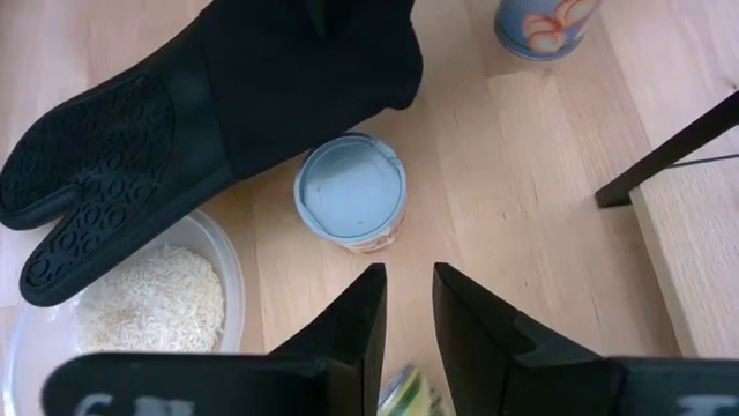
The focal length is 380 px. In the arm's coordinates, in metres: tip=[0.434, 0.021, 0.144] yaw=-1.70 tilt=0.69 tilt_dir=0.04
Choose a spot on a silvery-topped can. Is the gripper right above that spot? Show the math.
Silvery-topped can: at (539, 24)
Where the gripper would land: (419, 313)
Error right in the picture: about 0.087 m
Error up in the picture: about 0.181 m
Picture right, in the arm's axes = (cos(yaw), sin(yaw)) = (cos(-1.70), sin(-1.70)) = (-0.129, -0.992)
Picture up, in the arm's axes = (-sin(yaw), cos(yaw)) = (0.992, -0.129)
Move = error right * picture right + error up * picture up = 0.087 * (-0.129, -0.992) + 0.181 * (0.992, -0.129) = (0.168, -0.110) m
Goal = tip + move = (0.434, 0.021) + (0.168, -0.110) = (0.602, -0.089) m
Length of the move = sqrt(0.168^2 + (-0.110)^2) = 0.201 m
Lined up (within 0.02 m)? 0.201 >= 0.02, so no
